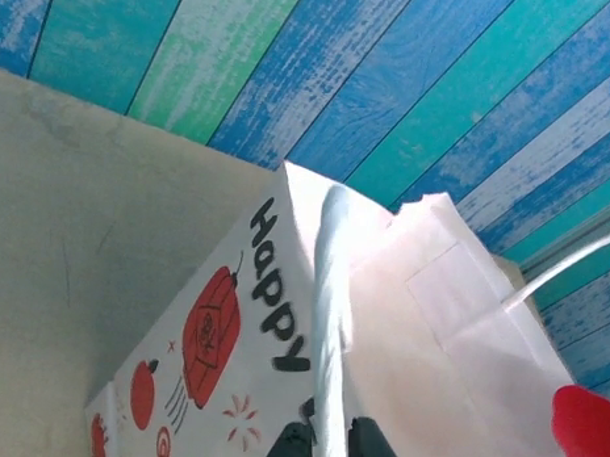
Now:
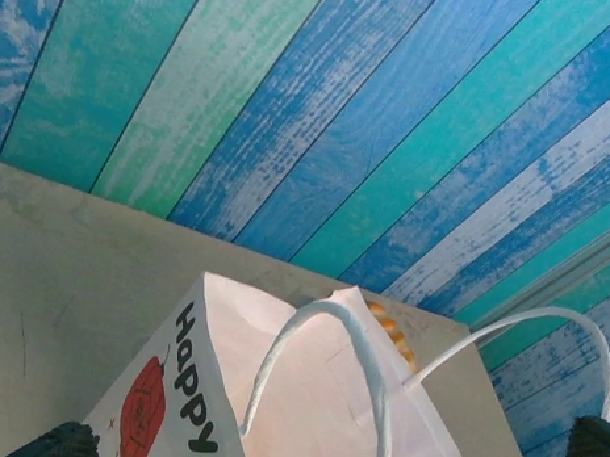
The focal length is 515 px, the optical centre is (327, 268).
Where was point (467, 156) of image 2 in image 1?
[533, 72]
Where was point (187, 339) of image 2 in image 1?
[267, 241]
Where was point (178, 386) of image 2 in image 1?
[256, 297]
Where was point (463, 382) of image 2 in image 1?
hidden
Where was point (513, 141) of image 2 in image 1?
[586, 53]
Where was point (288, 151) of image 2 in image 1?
[337, 67]
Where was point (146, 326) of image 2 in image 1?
[191, 255]
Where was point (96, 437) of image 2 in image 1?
[154, 362]
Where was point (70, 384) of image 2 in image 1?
[116, 313]
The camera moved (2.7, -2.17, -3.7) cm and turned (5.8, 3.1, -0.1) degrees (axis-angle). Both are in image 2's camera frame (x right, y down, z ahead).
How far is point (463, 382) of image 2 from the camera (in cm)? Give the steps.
In image 1: hidden, so can't triangulate
Estimated depth ~ 84.5 cm
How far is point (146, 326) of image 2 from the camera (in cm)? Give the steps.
In image 1: (191, 255)
Lens distortion: small
Corrected for the turn = (191, 255) rotated by (-5.8, -3.1, 0.1) degrees = (160, 307)
Shift in y = 307 - 326 = -19 px
Pixels from centre = 307 - 268 = 39 px
Depth = (focal length * move down - pixels from centre * move ahead) / shift = (515 * (-2.17) - 39 * (-3.7)) / (-19) = (-1117.55 - (-144.3)) / (-19) = -973.25 / (-19) = 51.2 cm
